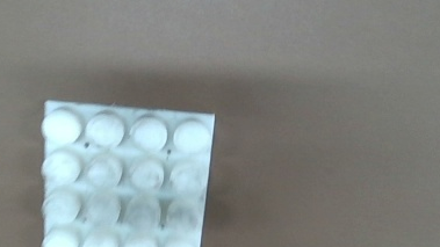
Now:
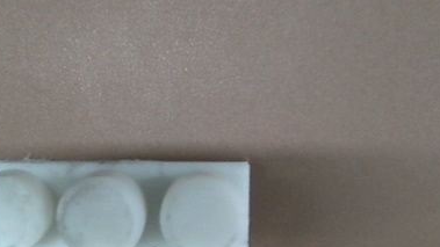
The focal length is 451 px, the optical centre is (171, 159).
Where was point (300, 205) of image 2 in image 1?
[236, 136]
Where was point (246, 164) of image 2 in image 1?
[213, 115]
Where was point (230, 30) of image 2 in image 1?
[212, 54]
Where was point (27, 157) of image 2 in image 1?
[114, 103]
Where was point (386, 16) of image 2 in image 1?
[284, 53]
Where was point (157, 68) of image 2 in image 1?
[177, 68]
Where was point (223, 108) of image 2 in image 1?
[206, 89]
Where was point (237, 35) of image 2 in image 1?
[215, 56]
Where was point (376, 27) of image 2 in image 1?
[280, 58]
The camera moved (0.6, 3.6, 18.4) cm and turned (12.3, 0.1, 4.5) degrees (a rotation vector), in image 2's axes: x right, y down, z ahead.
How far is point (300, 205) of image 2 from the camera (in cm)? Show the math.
Same point in image 1: (236, 136)
Lens distortion: small
Corrected for the turn = (236, 136) rotated by (-12.3, -0.1, -4.5) degrees = (238, 228)
Disparity in x = 238 - 300 = -62 px
Pixels from centre = 238 - 171 = 67 px
Depth = (focal length * move right - pixels from centre * move ahead) / disparity = (451 * 0.6 - 67 * 18.4) / (-62) = (270.6 - 1232.8) / (-62) = -962.2 / (-62) = 15.5 cm
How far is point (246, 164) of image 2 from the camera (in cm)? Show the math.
Same point in image 1: (213, 115)
Lens distortion: small
Corrected for the turn = (213, 115) rotated by (-12.3, -0.1, -4.5) degrees = (212, 209)
Disparity in y = 209 - 164 = 45 px
Pixels from centre = 209 - 159 = 50 px
Depth = (focal length * move down - pixels from centre * move ahead) / disparity = (451 * 3.6 - 50 * 18.4) / 45 = (1623.6 - 920) / 45 = 703.6 / 45 = 15.6 cm
